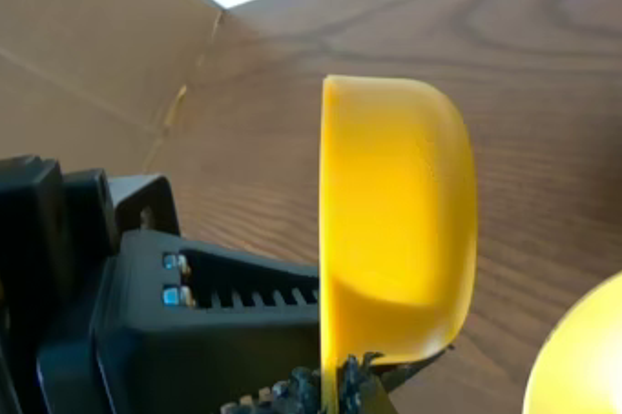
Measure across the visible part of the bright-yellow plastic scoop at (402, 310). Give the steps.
Real size ≈ 2.6 cm
Endpoints: (321, 310), (466, 310)
Size in the image = 466 - 321 = 145 px
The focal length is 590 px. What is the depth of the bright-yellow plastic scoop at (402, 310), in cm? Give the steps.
Distance from the camera = focal length × real size / size in the image = 590 × 2.6 / 145 = 10.6 cm
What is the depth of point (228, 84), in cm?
77.6
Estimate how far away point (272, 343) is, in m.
0.115
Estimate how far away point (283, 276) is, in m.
0.149
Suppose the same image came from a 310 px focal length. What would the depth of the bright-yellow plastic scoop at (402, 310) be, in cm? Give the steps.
Distance from the camera = focal length × real size / size in the image = 310 × 2.6 / 145 = 5.6 cm
